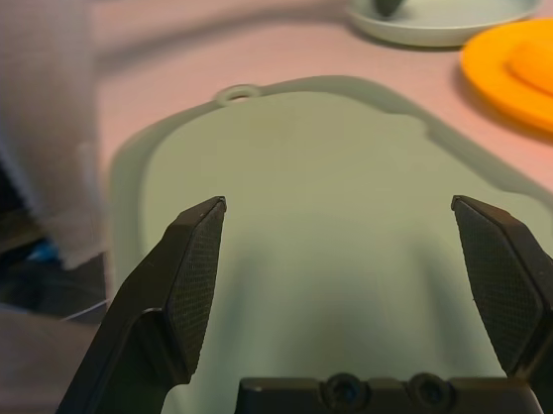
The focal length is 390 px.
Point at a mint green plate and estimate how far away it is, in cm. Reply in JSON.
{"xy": [447, 9], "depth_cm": 39.6}
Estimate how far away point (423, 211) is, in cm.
19.3
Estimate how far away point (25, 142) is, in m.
0.773
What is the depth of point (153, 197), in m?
0.212
